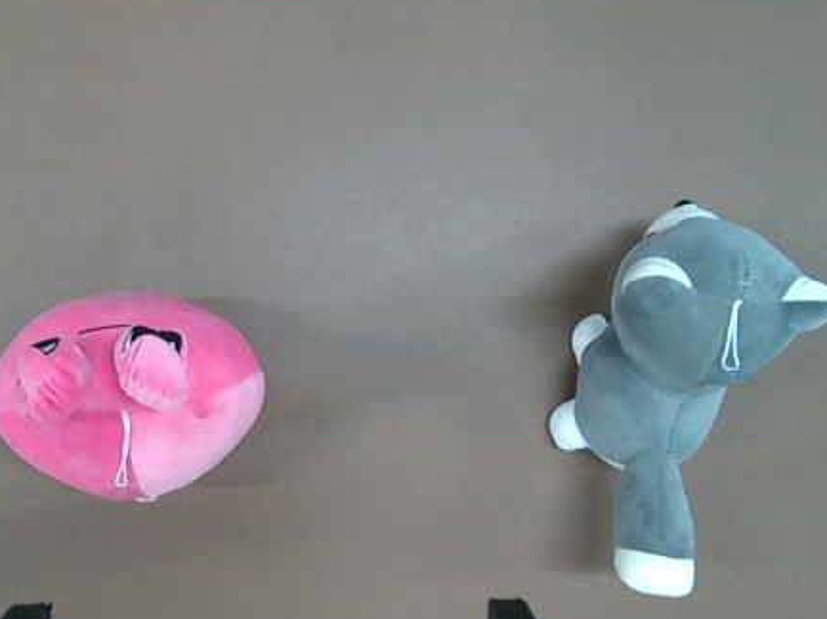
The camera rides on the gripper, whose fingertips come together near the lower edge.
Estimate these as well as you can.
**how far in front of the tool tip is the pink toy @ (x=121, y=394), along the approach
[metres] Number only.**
0.295

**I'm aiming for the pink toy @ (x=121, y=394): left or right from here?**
left

